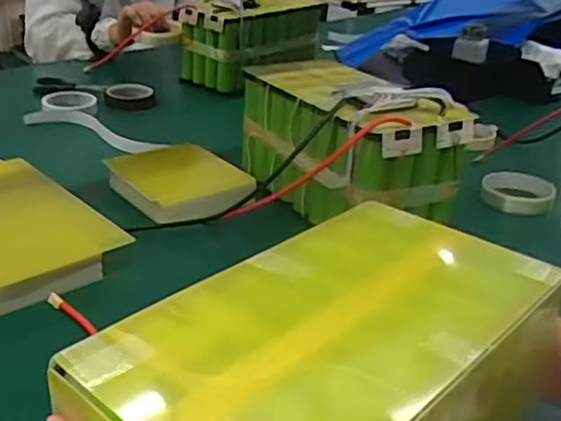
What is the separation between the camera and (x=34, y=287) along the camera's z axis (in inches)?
21.68

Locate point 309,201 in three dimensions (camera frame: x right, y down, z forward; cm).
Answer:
(3.2, -0.9, 72.6)

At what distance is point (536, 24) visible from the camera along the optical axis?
122.9cm

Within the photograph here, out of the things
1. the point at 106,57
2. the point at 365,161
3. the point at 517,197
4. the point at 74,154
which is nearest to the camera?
the point at 365,161

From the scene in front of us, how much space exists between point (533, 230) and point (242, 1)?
24.32 inches

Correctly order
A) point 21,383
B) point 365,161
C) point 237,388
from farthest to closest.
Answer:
point 365,161, point 21,383, point 237,388

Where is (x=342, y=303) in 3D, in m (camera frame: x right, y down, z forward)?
(0.034, 0.053, 0.353)

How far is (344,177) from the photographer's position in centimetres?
66.1

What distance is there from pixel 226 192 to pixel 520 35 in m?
0.727

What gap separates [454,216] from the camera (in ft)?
2.565

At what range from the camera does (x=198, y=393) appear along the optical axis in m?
0.275

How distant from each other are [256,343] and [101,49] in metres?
1.067

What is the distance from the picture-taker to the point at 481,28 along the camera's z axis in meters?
1.153

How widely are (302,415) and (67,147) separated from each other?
754 mm

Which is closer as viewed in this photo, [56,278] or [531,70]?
[56,278]

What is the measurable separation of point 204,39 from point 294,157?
1.625ft

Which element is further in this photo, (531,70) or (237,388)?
(531,70)

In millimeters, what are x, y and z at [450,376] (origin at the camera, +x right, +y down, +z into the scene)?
(79, 78, 298)

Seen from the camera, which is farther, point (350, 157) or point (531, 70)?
point (531, 70)

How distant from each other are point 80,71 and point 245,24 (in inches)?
13.17

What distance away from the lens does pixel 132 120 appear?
102.6 centimetres

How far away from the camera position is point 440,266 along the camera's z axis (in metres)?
0.392

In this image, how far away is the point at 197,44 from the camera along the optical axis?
111.0 centimetres
